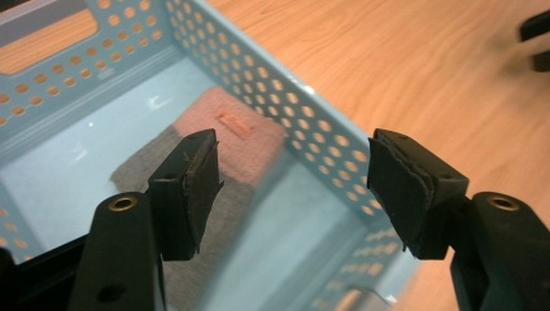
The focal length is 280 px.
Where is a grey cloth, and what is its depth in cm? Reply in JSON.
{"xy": [188, 275], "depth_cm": 19.0}
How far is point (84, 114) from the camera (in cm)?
25.6
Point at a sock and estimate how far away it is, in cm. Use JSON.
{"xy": [251, 135], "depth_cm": 21.3}
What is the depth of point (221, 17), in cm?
20.4
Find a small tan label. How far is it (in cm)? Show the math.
Pixel: (235, 125)
Edges: (219, 111), (249, 135)
Size in pixels = √((249 - 219)² + (135 - 111)²) = 38 px
Actual size ≈ 2.9 cm
Depth = focal length × actual size / size in pixels = 280 × 2.9 / 38 = 21.4 cm
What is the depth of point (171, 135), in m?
0.233
